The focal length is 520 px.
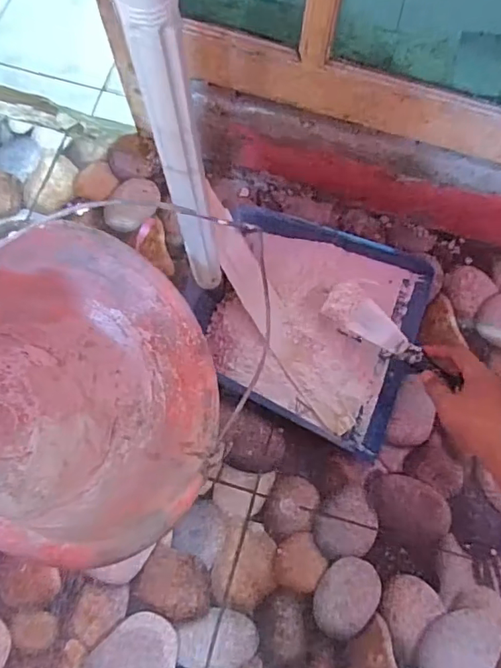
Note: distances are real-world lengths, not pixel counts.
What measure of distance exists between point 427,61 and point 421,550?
0.55 meters

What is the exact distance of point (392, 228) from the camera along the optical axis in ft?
2.35

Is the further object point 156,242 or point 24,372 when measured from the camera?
point 156,242

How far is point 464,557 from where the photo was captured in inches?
23.26

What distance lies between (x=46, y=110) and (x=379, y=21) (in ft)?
1.63

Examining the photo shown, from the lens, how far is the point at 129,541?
1.142 feet

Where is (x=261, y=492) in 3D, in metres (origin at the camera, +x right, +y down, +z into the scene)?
(0.013, 0.187, 0.609)

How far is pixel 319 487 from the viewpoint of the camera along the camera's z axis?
0.61 m

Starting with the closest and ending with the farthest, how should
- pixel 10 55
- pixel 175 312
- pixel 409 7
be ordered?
pixel 175 312 < pixel 409 7 < pixel 10 55

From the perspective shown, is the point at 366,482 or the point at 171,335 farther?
the point at 366,482

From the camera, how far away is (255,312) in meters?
0.64

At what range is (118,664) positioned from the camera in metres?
0.56

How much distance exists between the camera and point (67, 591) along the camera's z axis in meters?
0.58

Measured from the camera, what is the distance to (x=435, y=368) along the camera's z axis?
0.57m

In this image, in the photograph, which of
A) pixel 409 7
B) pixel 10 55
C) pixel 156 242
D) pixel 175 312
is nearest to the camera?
pixel 175 312

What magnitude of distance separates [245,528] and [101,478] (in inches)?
8.41

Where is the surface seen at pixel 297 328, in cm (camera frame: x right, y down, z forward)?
(5.8, -0.7, 63.0)

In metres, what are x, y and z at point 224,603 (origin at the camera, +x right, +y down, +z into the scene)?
(-0.029, 0.303, 0.579)

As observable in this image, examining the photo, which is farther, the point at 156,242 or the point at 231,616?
the point at 156,242

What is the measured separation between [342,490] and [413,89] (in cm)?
43.6

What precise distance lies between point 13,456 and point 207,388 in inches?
7.28

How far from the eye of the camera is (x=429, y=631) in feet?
1.87

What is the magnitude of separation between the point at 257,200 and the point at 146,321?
334 millimetres
